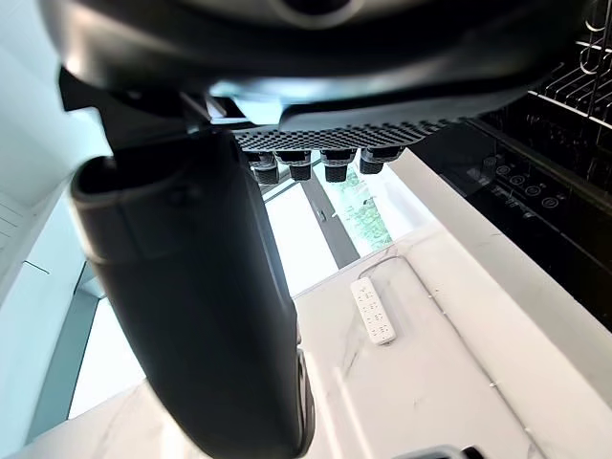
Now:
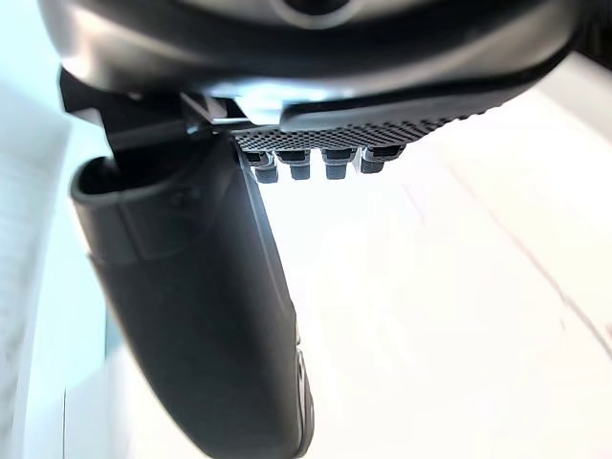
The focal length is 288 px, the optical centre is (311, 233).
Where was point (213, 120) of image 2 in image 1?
on the gripper
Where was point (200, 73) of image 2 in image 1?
on the gripper
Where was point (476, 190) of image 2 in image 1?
[439, 298]
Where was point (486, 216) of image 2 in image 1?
[447, 324]
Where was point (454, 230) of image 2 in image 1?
[418, 334]
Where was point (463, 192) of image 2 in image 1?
[427, 297]
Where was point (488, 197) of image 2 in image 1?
[449, 306]
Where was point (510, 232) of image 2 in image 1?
[469, 344]
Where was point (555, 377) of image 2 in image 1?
out of view
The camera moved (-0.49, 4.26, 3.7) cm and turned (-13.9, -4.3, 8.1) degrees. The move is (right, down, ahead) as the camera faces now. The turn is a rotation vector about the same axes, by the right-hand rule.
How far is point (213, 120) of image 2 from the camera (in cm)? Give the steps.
Match in image 1: it moves with the camera, so can't triangulate
Depth by eye ≈ 6.0 cm
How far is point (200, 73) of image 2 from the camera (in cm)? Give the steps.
Match in image 1: it moves with the camera, so can't triangulate
Depth by eye ≈ 4.7 cm
